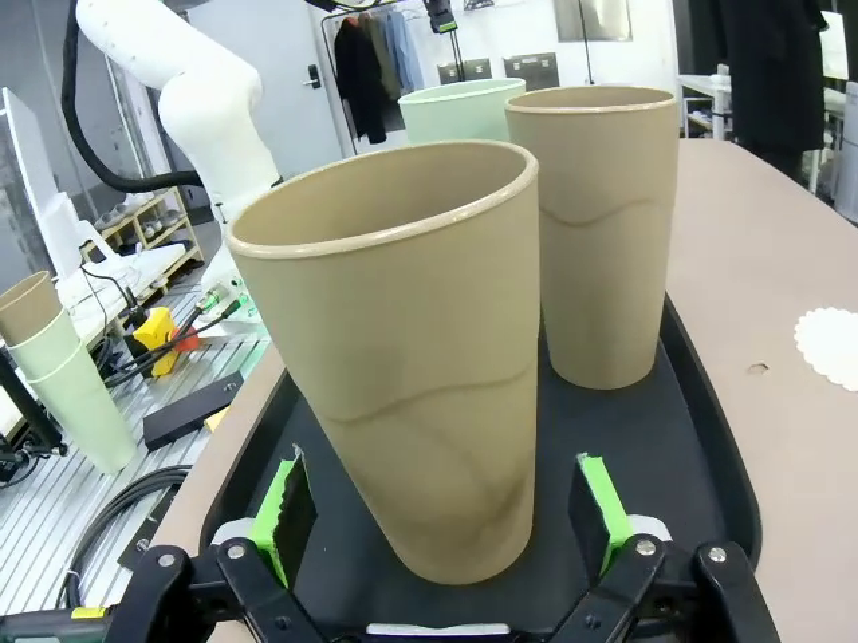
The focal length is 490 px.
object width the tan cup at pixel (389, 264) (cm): 6.9
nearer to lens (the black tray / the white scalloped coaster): black tray
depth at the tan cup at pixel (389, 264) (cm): 9.4
